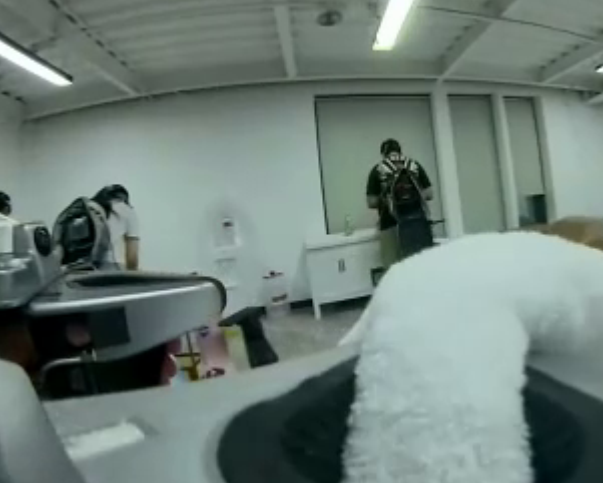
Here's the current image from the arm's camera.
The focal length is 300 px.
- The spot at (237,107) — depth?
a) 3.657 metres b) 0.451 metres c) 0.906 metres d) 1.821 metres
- a
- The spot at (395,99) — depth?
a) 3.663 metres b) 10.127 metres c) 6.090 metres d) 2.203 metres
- a
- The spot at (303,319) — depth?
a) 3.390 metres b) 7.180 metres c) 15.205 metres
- a
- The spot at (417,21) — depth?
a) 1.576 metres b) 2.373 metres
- b
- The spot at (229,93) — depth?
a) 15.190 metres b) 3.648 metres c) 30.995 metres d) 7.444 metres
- b
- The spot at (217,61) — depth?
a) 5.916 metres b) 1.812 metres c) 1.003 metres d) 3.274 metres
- d
